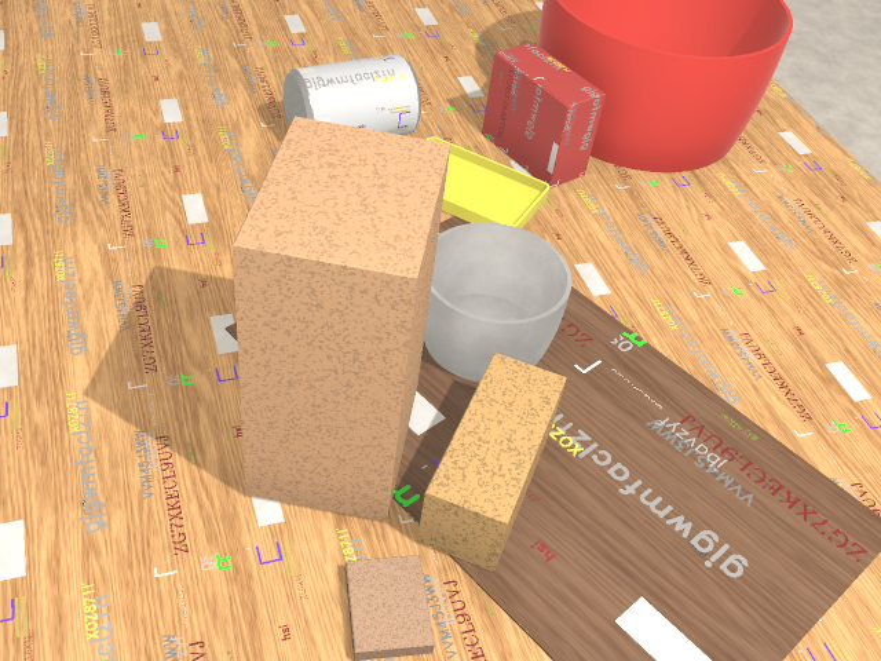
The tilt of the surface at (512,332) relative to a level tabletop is 89°.
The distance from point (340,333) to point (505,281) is 28.1 cm.
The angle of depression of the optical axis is 44°.
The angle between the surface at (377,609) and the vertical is 90°.
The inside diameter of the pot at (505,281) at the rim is 10.3 cm.
